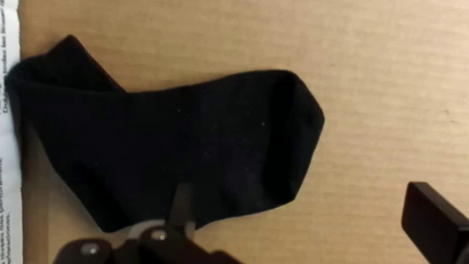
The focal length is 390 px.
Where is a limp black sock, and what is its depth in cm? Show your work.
Location: (220, 134)
Edges: (32, 124), (307, 169)
Span in pixels = sqrt((307 - 32)**2 + (169 - 124)**2) = 279 px
True span ~ 14.8 cm
Distance = focal length * true span / span in pixels = 390 * 14.8 / 279 = 20.7 cm
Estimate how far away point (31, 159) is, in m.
0.21
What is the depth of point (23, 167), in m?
0.21
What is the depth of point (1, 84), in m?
0.19
